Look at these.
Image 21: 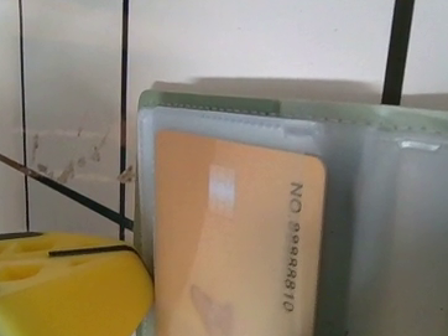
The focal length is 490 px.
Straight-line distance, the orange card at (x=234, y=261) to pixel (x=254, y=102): 3.5 cm.
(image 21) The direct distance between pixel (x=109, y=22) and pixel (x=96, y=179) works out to 5.3 cm.
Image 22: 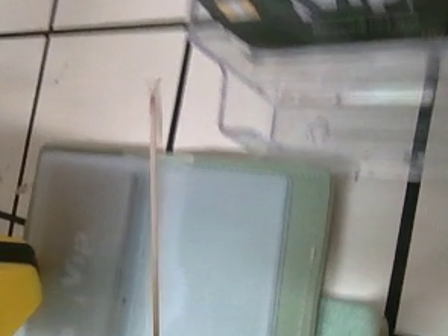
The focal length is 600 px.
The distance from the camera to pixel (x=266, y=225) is 20.6 cm.
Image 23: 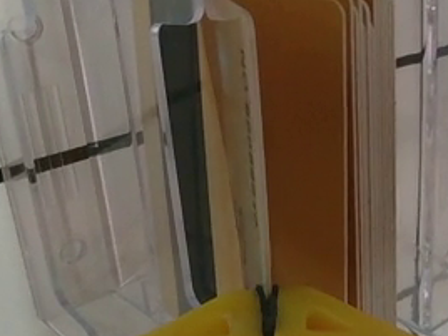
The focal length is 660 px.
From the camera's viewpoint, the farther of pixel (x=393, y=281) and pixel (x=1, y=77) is pixel (x=1, y=77).
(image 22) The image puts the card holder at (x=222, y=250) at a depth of 21.5 cm.
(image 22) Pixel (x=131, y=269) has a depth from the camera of 23.6 cm.
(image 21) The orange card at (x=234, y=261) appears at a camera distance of 10.4 cm.
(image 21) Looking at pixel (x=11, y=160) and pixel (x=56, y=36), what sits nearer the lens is pixel (x=56, y=36).
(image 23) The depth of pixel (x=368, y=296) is 12.8 cm.
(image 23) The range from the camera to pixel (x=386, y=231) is 12.6 cm.
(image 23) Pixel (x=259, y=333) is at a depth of 8.0 cm.
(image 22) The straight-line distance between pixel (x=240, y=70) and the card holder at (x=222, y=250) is 6.8 cm.
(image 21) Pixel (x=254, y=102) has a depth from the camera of 11.0 cm.
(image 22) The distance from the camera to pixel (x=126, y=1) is 27.5 cm.
